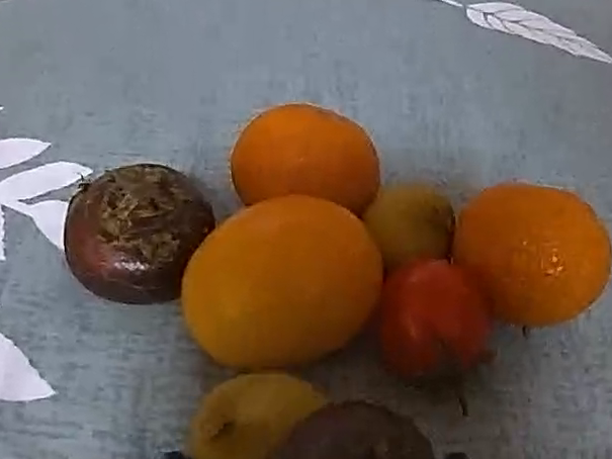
[request] To put the red fruit located at <430, 320> where the small yellow-green fruit located at <253, 427> is, should it go right or left in the photo?
[reply] left
[request] Image-space vertical direction needed to move the small yellow-green fruit located at <253, 427> onto the red fruit located at <430, 320>: up or down?
[reply] up
[request] is a 4.3 cm opening between the fingers wide enough for the red fruit located at <430, 320>? Yes or no?
[reply] Yes.
